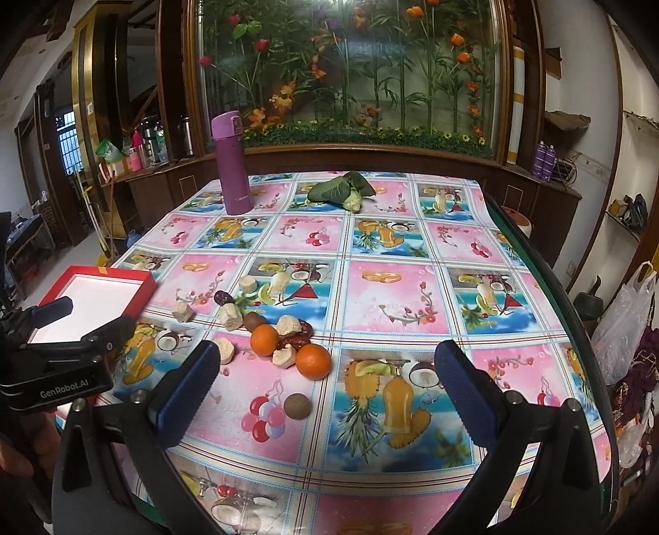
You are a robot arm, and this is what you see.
Estimate the camera's range to the surface at column 355, row 91. Use millimeters. Number only.
1089
Depth of the surface at column 171, row 381 from the viewer, in millimeters? Number only.
73
Compute the depth of the surface at column 490, row 153 in camera coordinates. Use millimeters. Number only.
1089
How far off is the surface at column 456, row 154 from the surface at column 474, row 221, in millimeters? Number only.
913
Next: the surface at column 211, row 365 or the surface at column 169, row 182, which is closer to the camera?
surface at column 211, row 365
Depth of the surface at column 456, row 154 from the viewer, in millimeters? Number only.
1128
What's the camera's distance to the surface at column 474, row 221, in millimeters? Number only.
477
